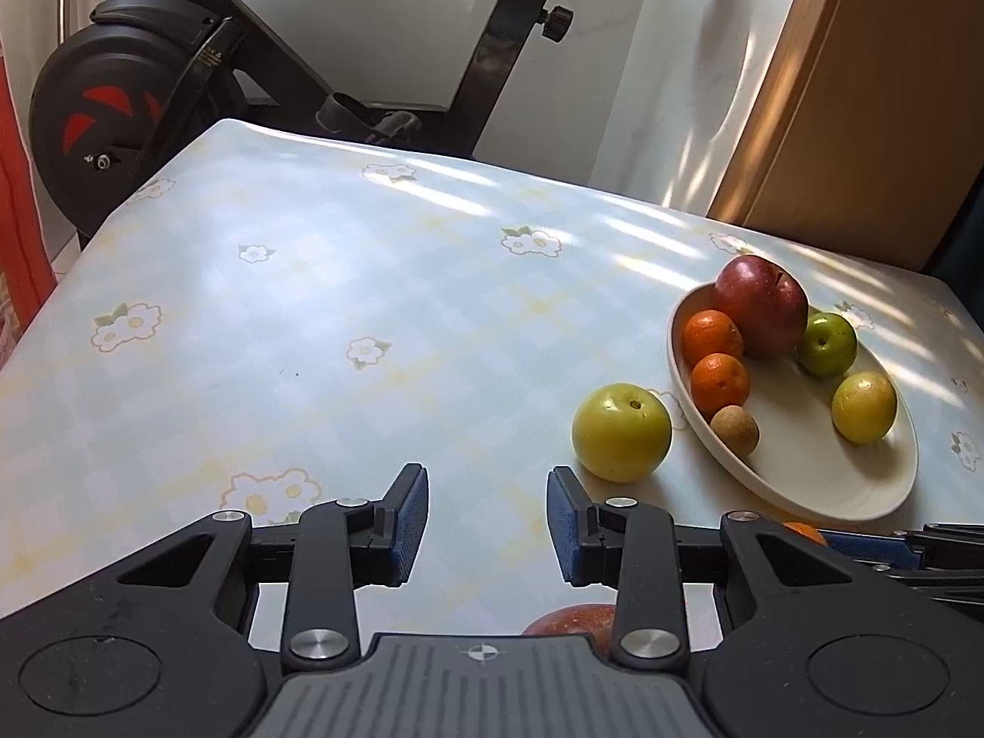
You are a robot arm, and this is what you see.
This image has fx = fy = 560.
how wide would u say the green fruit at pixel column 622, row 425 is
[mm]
47 mm
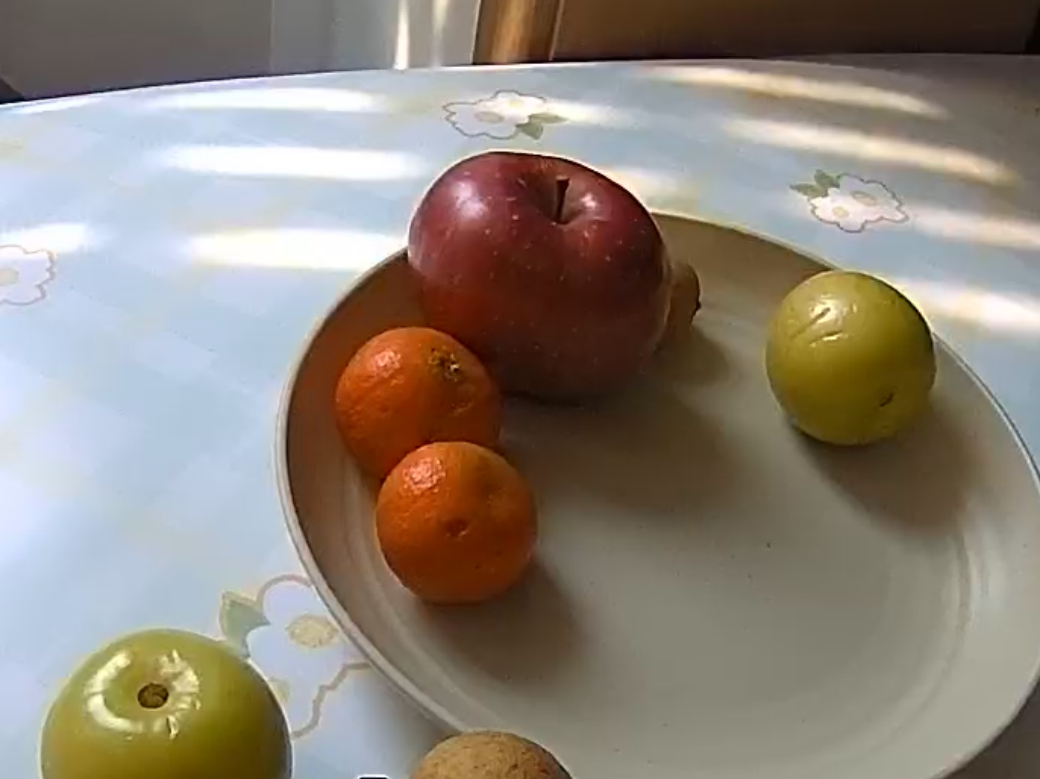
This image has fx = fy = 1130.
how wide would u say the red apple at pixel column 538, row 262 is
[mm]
65 mm
